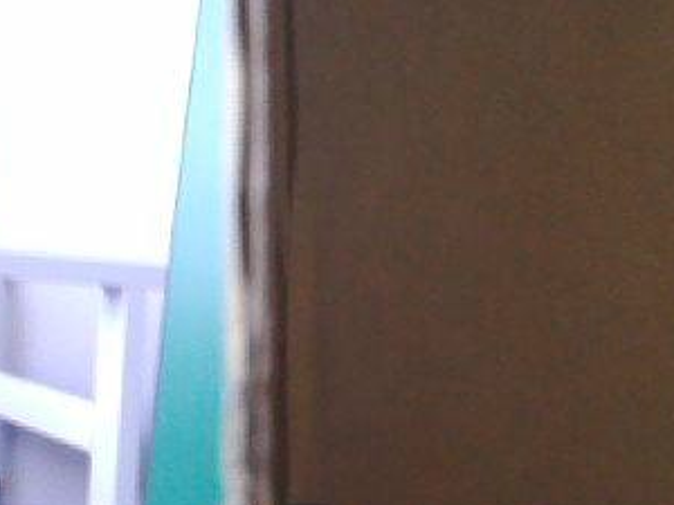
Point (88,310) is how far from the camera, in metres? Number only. 2.55
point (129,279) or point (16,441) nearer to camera point (129,279)
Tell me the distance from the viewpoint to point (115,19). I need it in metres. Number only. 2.58
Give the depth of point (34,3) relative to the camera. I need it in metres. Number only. 2.97
